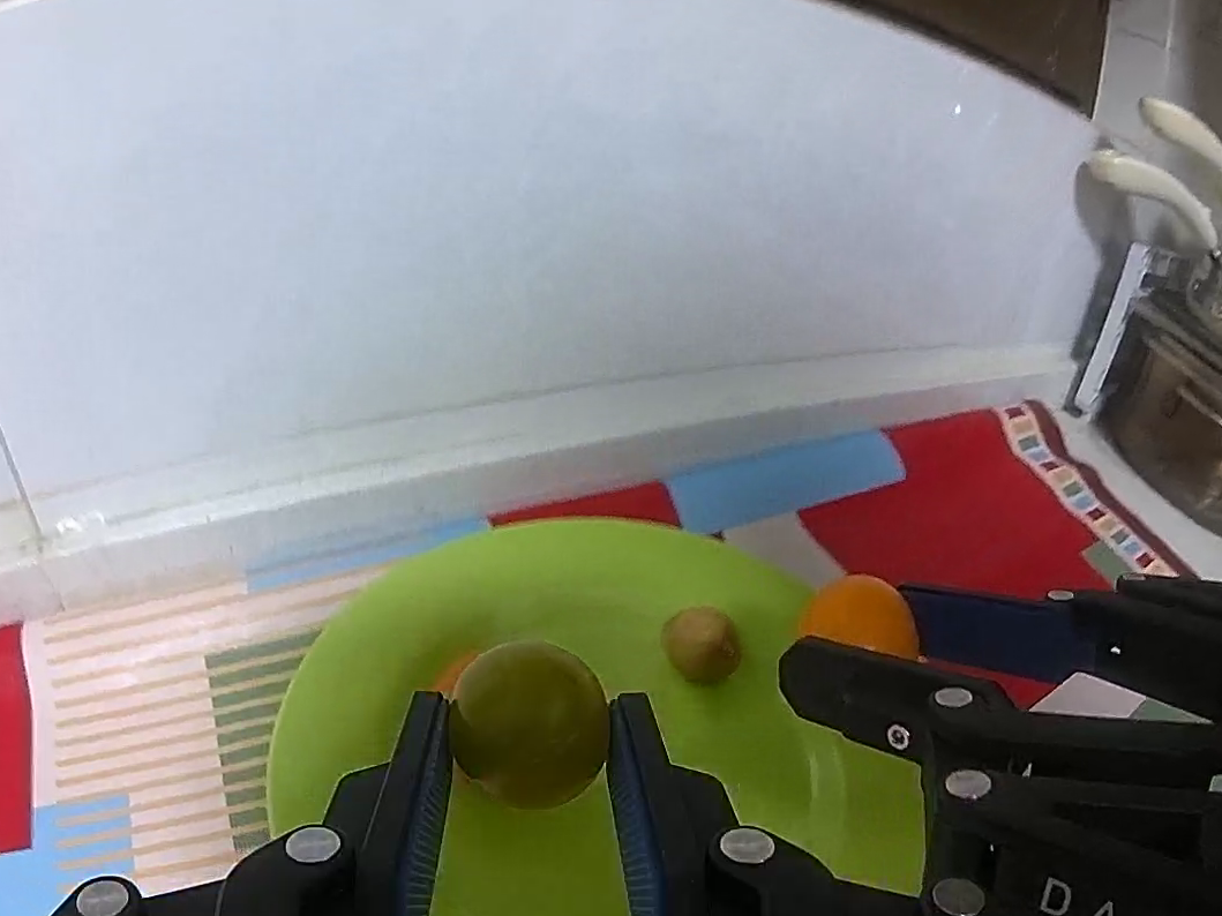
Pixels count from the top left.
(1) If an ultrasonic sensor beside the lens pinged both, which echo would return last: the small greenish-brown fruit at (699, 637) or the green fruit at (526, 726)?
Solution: the small greenish-brown fruit
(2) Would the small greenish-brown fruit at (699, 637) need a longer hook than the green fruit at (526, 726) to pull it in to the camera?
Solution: yes
